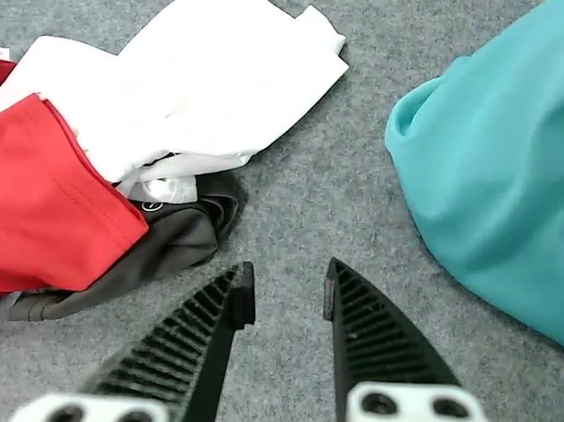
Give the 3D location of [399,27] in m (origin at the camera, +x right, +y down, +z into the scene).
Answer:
(0.081, -0.128, 0.293)

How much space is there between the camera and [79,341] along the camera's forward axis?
29.3 centimetres

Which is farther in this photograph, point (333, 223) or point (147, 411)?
point (333, 223)

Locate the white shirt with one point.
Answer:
[206, 82]

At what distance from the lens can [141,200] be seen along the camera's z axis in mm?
249

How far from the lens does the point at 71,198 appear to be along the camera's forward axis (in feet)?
0.75

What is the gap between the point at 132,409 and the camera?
0.238 ft

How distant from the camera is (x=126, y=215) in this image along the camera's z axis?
0.22m

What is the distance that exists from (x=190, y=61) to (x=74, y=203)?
12.9cm

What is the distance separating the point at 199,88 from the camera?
28.4 centimetres

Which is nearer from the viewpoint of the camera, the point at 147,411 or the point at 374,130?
the point at 147,411

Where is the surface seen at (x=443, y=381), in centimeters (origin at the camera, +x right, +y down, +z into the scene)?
(3.1, 3.3, 8.2)

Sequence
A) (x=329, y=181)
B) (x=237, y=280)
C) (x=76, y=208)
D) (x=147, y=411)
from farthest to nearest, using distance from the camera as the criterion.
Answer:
(x=329, y=181) → (x=76, y=208) → (x=237, y=280) → (x=147, y=411)

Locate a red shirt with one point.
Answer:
(50, 211)

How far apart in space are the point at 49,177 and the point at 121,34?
0.15 metres

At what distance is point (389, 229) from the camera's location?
10.74 inches

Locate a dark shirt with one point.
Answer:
(170,243)

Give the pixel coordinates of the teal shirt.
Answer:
[495,165]

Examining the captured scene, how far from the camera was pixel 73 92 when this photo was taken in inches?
9.94

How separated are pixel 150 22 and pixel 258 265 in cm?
20.3

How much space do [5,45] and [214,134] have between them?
8.23 inches
